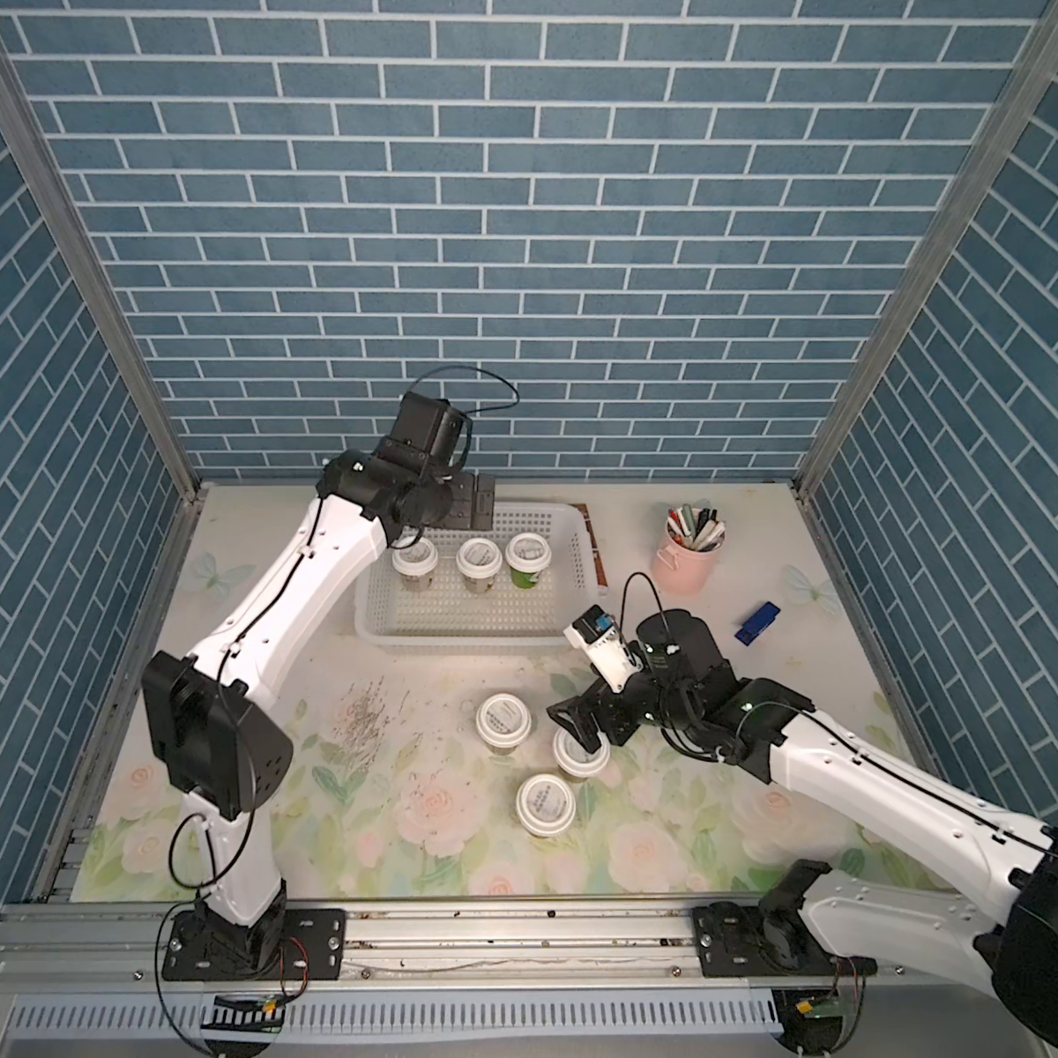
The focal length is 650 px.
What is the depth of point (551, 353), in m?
1.05
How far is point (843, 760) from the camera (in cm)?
52.3
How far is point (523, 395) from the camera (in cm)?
110.5
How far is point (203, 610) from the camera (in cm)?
105.2
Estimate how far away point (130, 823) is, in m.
0.84
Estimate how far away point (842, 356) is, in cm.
106.5
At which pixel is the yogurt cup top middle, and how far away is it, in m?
(502, 722), 0.863 m
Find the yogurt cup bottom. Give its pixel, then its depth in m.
(546, 803), 0.793 m
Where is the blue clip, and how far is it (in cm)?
(767, 612), 103.5 cm
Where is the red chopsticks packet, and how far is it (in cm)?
(600, 568), 109.7 cm
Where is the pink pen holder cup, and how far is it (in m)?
(682, 566), 1.014 m
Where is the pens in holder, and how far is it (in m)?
(698, 528), 1.039 m
